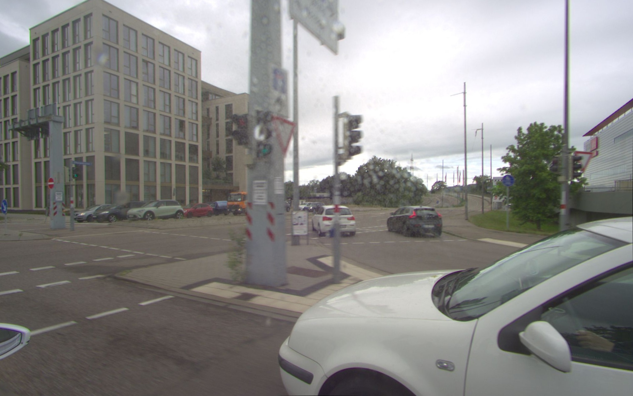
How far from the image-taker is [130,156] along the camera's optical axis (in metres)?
45.1

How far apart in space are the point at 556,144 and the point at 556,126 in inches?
69.0

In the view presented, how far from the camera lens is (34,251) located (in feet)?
31.9

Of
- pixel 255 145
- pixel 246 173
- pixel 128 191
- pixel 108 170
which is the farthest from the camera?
pixel 246 173

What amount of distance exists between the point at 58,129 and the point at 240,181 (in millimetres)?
50349

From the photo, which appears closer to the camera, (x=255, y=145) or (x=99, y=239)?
(x=255, y=145)

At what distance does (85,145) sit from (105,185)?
614 centimetres

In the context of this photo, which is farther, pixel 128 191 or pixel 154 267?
pixel 128 191

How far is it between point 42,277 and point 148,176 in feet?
151

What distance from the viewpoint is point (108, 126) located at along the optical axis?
1672 inches

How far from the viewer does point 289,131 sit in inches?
247

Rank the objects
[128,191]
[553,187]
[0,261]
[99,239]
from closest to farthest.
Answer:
[0,261] → [99,239] → [553,187] → [128,191]

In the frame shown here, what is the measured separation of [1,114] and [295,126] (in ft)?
239

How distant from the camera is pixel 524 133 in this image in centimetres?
2634

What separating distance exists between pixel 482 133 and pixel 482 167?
13.6 ft

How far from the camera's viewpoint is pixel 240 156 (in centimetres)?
6773

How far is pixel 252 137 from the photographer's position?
6.06 m

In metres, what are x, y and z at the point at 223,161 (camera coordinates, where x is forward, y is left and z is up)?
(69.94, 20.19, 8.90)

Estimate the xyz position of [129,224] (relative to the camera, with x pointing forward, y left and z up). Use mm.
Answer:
(19691, 11426, -1201)

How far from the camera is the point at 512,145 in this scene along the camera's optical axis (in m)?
27.5

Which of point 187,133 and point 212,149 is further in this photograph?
point 212,149

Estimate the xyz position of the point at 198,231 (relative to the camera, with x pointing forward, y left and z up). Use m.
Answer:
(16.73, 6.12, -1.38)

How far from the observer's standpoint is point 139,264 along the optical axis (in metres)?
8.36
